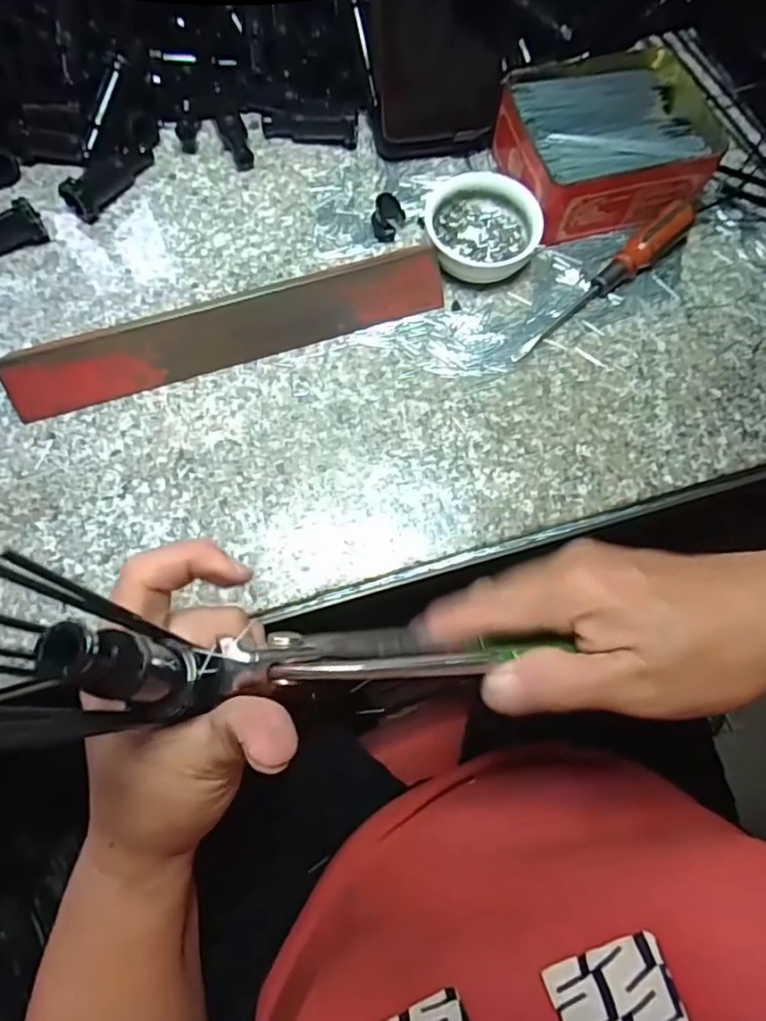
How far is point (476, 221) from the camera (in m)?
0.37
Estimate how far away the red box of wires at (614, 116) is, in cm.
40.0
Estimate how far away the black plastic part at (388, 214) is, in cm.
38.3
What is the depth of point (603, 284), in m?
0.36
